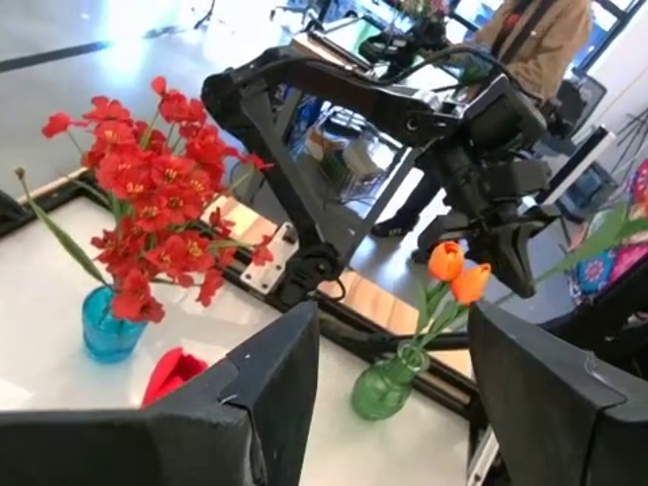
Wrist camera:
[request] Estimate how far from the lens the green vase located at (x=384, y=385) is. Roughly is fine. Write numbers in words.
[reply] twenty-three inches
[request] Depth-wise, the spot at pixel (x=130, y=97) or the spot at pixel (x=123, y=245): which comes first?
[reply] the spot at pixel (x=123, y=245)
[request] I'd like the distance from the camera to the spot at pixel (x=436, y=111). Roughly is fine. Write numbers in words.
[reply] nineteen inches
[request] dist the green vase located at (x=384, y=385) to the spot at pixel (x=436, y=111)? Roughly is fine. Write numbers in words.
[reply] fourteen inches
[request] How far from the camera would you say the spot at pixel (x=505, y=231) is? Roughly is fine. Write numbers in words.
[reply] eighteen inches
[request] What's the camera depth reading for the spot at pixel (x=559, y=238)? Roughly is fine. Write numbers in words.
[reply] one hundred forty-seven inches
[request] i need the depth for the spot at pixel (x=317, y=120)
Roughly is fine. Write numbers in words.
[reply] one hundred two inches
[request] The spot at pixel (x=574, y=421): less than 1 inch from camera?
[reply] no
